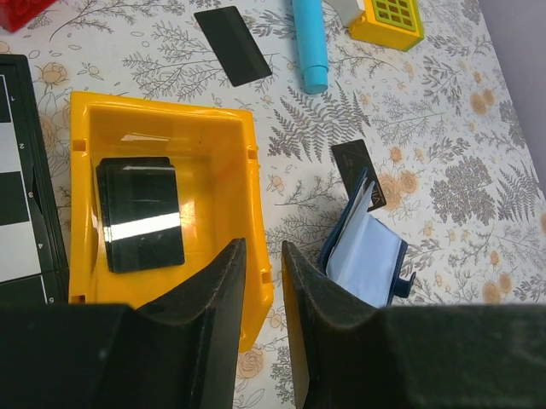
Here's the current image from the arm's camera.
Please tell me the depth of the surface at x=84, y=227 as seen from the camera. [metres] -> 0.185
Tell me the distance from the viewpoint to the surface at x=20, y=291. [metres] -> 0.212
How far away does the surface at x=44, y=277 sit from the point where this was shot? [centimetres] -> 21.9
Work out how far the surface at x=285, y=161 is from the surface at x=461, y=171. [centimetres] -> 29.8
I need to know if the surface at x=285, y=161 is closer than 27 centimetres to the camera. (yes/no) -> no
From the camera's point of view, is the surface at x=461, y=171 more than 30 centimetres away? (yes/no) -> yes
